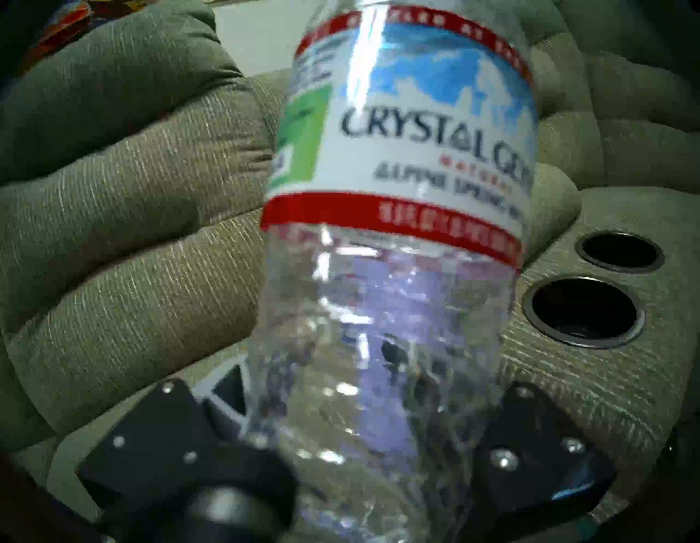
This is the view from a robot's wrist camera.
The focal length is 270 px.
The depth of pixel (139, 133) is 36.8 centimetres.
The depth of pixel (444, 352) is 6.0 centimetres.
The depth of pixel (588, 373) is 15.2 centimetres.
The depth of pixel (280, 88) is 54.9 centimetres.
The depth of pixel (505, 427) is 6.2 centimetres.
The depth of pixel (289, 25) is 74.7 centimetres.
